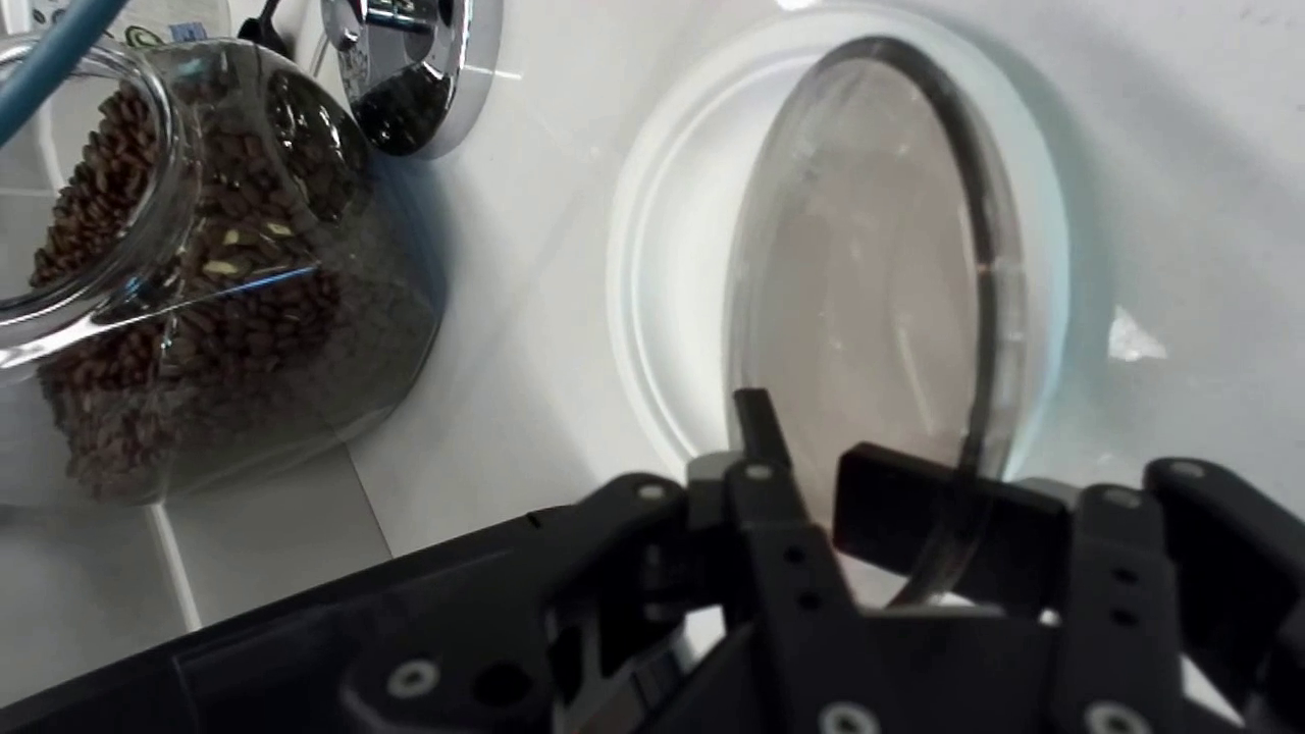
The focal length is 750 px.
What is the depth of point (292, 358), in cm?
32.1
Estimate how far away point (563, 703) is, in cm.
9.5
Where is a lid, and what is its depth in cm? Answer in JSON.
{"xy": [872, 309], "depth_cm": 20.1}
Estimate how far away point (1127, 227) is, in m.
0.16
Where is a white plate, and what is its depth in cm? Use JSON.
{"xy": [686, 171], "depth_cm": 23.9}
